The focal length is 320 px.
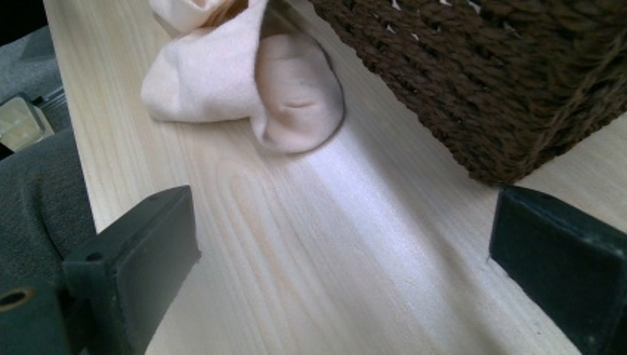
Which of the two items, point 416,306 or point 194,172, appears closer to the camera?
point 416,306

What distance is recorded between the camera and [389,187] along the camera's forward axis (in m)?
0.144

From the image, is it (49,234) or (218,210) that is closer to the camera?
(218,210)

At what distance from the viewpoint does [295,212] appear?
0.483ft

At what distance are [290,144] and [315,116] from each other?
0.80 inches

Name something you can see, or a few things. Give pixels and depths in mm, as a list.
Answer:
- cloth (252, 82): 147 mm

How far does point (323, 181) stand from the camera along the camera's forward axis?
151 mm

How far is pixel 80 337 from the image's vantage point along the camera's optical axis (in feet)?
0.174

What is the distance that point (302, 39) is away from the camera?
190 millimetres

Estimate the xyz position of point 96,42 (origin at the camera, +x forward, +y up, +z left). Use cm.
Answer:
(22.8, 9.6, 15.4)

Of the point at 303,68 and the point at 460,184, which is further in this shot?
the point at 303,68

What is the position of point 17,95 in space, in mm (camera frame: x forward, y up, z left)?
(1058, 271, 980)

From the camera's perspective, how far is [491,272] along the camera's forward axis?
0.122m

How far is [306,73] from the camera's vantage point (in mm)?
180

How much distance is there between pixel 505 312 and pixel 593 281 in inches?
2.40

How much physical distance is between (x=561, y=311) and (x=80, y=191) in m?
0.332

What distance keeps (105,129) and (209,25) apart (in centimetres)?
8.7

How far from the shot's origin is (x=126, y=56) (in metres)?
0.215
